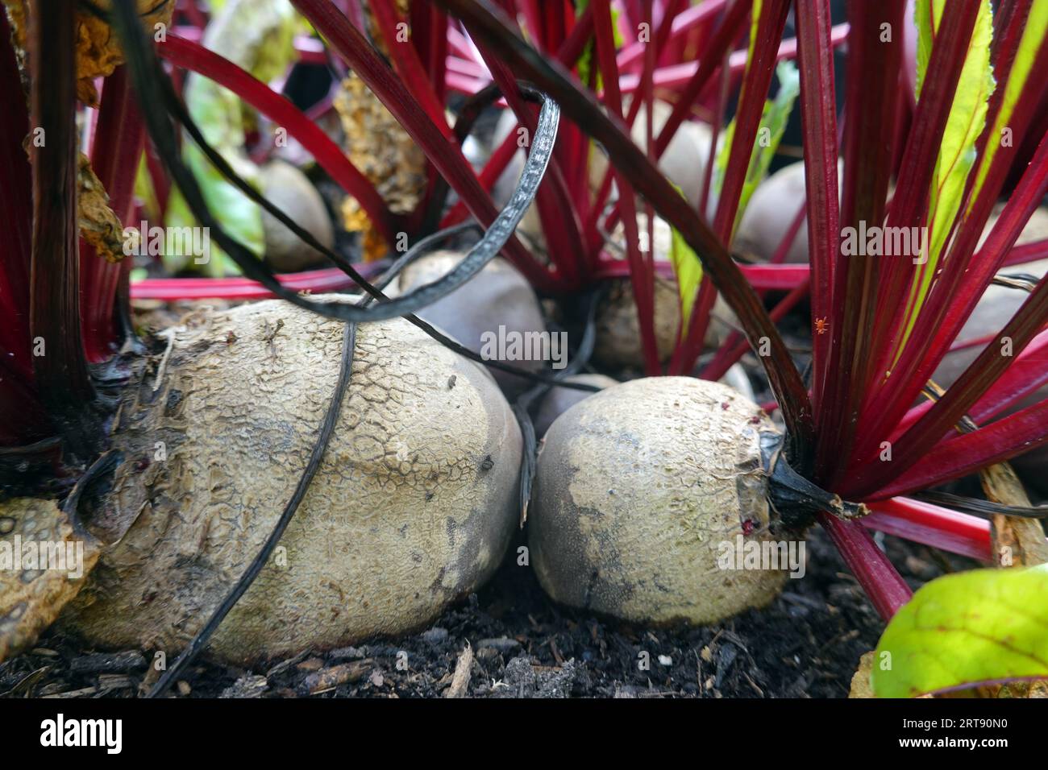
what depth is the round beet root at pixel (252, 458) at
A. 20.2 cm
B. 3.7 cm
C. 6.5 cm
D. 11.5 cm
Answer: A
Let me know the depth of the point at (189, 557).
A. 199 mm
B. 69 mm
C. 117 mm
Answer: A
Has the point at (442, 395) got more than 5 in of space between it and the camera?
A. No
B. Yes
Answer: B
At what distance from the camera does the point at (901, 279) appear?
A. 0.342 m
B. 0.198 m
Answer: B
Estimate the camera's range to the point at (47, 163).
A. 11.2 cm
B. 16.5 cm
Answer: B
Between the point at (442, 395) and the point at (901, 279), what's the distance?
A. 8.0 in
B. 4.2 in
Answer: B
